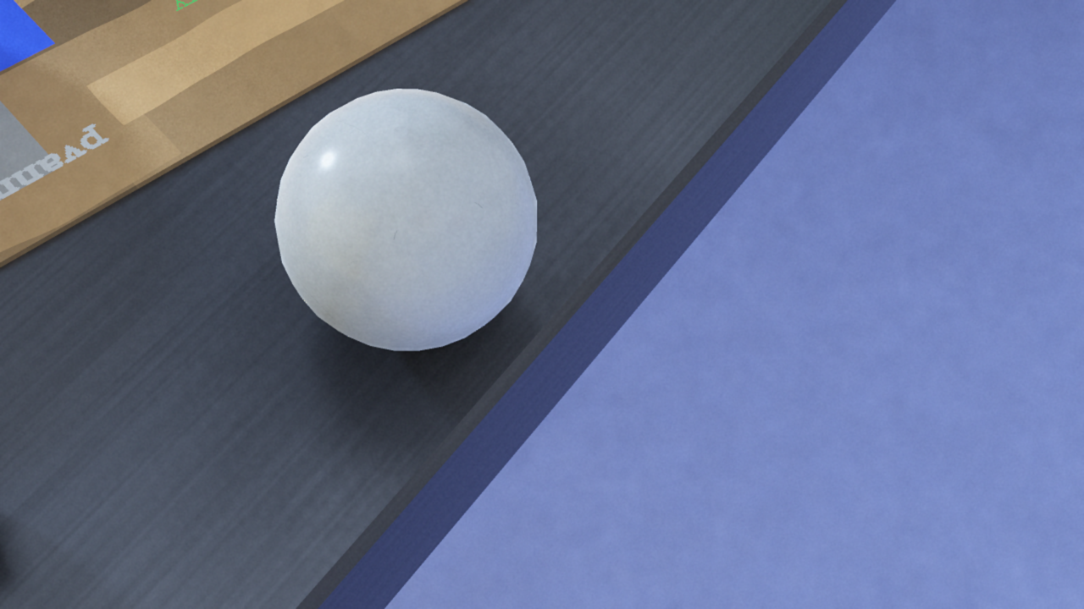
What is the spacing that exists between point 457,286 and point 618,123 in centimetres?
7.3

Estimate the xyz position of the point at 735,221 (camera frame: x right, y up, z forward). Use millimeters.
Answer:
(163, 70, 1238)

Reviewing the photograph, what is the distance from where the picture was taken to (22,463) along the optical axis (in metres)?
0.24

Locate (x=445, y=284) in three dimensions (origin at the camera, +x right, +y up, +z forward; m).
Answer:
(-0.015, 0.003, 0.224)

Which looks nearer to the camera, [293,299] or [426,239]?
[426,239]

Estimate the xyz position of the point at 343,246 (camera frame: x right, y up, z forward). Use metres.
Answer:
(-0.030, 0.009, 0.222)

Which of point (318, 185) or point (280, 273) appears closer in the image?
point (318, 185)

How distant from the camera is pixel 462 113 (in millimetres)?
231

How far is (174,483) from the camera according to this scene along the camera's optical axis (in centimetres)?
23.6

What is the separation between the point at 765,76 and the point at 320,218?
11.0 cm

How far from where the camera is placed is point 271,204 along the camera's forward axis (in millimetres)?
271

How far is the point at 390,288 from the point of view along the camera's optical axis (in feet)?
0.73

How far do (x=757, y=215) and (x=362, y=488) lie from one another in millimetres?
1033

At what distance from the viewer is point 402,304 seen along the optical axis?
8.87 inches

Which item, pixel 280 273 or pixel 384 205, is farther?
pixel 280 273

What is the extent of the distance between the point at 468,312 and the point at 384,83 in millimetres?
76

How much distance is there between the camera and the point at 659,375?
114.4 cm

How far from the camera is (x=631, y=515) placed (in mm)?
1072

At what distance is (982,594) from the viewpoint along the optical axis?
41.02 inches

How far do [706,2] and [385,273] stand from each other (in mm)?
117

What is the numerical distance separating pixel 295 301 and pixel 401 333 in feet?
0.11
